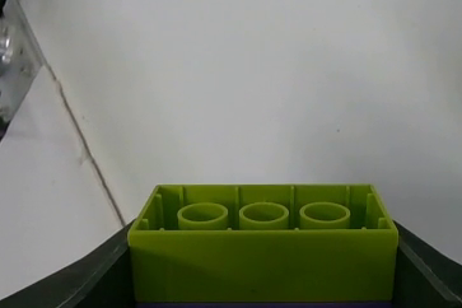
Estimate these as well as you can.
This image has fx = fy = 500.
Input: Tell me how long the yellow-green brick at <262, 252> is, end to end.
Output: Approximately 2.5 inches.
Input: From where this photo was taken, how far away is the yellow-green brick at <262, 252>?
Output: Estimated at 4.6 inches.
